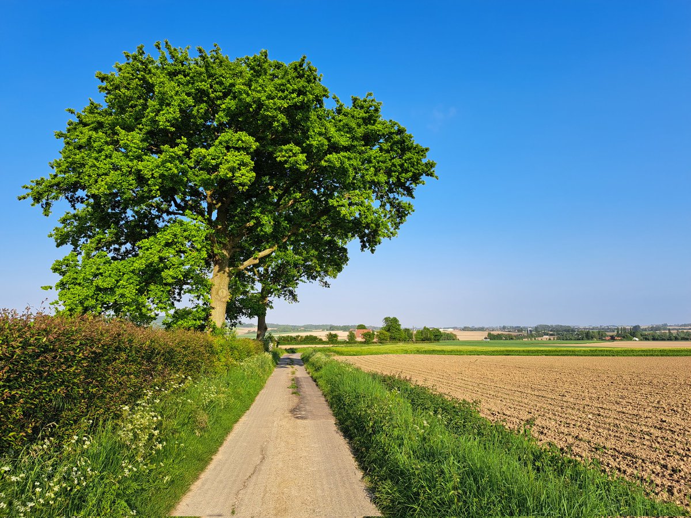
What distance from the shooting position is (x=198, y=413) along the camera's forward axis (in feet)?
28.3

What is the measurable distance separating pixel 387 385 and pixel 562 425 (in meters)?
6.00

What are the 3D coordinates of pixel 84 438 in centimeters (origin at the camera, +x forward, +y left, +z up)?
(515, 376, -258)

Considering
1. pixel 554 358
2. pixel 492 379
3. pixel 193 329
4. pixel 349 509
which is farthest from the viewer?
pixel 554 358

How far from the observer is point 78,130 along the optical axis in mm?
18422

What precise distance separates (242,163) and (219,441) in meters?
12.1

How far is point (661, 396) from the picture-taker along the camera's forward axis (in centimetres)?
1912

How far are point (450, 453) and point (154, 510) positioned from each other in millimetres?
4320

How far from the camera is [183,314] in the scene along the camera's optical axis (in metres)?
18.4

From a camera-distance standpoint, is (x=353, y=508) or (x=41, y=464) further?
(x=353, y=508)

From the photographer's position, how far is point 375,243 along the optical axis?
71.7ft

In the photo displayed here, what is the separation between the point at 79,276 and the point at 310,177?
11923 millimetres

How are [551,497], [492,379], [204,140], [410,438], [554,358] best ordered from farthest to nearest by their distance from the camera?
[554,358]
[492,379]
[204,140]
[410,438]
[551,497]

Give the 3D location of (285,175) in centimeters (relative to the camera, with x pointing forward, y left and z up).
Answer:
(2027, 338, 475)

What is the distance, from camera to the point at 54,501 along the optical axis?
4121mm

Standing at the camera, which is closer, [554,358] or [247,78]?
[247,78]

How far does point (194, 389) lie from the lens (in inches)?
403

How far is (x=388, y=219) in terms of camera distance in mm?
21406

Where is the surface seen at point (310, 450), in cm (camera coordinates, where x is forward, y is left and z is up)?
(802, 78, -430)

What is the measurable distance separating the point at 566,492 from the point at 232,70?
1969 cm

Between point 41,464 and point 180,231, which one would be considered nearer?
point 41,464

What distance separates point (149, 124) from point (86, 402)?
1469 centimetres

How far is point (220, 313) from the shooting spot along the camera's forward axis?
19.3m
